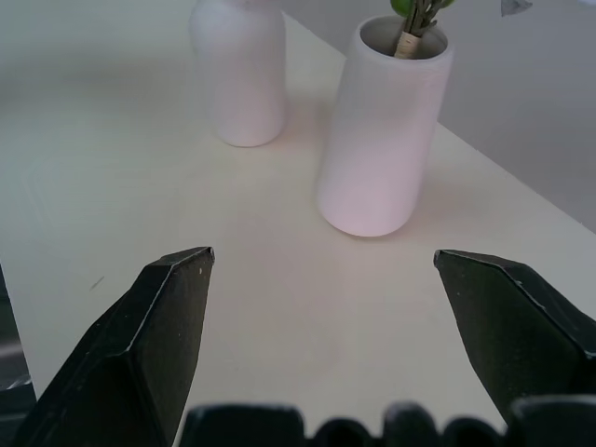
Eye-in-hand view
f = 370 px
Which lies at the greater depth: the spot at x=299, y=115 or the spot at x=510, y=319?
Options: the spot at x=299, y=115 | the spot at x=510, y=319
the spot at x=299, y=115
Which lies at the greater depth: the spot at x=551, y=329 or the spot at x=289, y=130?
Options: the spot at x=289, y=130 | the spot at x=551, y=329
the spot at x=289, y=130
Which lies at the greater depth: the spot at x=387, y=118 or the spot at x=196, y=318?
Options: the spot at x=196, y=318 | the spot at x=387, y=118
the spot at x=387, y=118
Could you check if the spot at x=483, y=360 is closer to the camera than 0.05 meters?
Options: No | Yes
No
how far is the spot at x=510, y=319 from the spot at x=387, y=118 in real life
Options: 0.160 meters | 0.318 meters | 0.632 meters
0.160 meters
How far apart, point to point, are the spot at x=551, y=329 and the spot at x=299, y=115?
Options: 0.349 meters | 0.206 meters
0.349 meters
